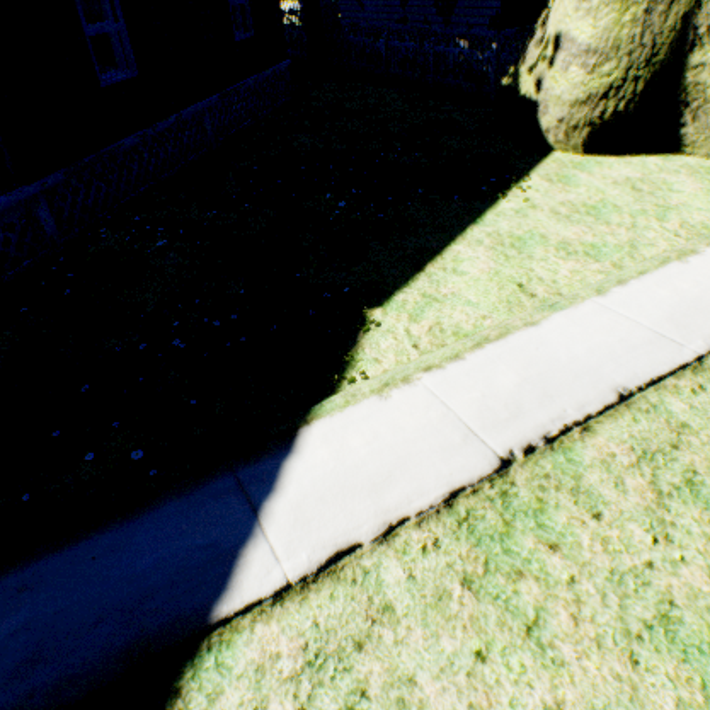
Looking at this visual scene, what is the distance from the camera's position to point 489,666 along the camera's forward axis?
3096mm

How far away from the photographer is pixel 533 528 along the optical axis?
3.71m

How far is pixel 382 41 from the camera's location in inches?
643

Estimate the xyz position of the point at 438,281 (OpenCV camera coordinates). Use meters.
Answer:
(0.98, -0.91, 6.47)

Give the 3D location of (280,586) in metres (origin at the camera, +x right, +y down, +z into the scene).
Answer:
(-0.47, 1.41, 3.52)

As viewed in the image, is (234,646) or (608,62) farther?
(608,62)

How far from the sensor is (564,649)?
3.14 metres

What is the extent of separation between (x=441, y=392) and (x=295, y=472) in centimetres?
145

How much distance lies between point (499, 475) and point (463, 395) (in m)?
0.87

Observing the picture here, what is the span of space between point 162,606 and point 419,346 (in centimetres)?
318

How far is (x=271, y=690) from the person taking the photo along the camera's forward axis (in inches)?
121

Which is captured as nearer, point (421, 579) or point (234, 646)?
point (234, 646)

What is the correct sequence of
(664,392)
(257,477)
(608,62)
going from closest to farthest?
(257,477), (664,392), (608,62)

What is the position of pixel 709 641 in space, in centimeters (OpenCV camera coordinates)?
(187, 149, 313)

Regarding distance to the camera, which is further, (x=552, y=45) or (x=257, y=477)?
(x=552, y=45)

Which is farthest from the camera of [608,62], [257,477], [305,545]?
[608,62]

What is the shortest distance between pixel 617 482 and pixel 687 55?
311 inches

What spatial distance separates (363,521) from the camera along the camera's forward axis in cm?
385

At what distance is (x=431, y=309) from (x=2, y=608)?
447cm

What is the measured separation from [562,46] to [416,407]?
796 cm

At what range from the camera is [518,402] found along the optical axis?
464 cm

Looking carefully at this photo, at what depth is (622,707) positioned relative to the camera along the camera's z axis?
2.92 m

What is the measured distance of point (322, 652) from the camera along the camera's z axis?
10.5 ft
